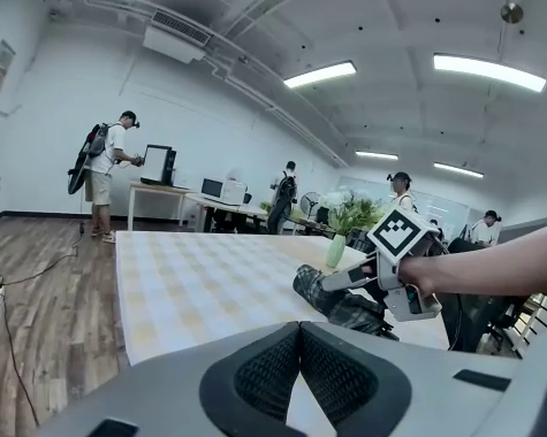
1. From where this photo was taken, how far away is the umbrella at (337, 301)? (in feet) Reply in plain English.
Its depth is about 0.9 feet.
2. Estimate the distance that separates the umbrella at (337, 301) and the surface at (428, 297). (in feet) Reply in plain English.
approx 0.5 feet
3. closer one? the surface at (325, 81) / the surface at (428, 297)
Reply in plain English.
Closer: the surface at (428, 297)
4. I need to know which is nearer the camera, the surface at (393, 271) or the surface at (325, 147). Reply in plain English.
The surface at (393, 271) is closer to the camera.
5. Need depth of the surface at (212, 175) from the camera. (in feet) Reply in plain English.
It's 12.7 feet away.
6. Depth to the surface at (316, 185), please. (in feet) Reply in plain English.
21.4 feet from the camera.
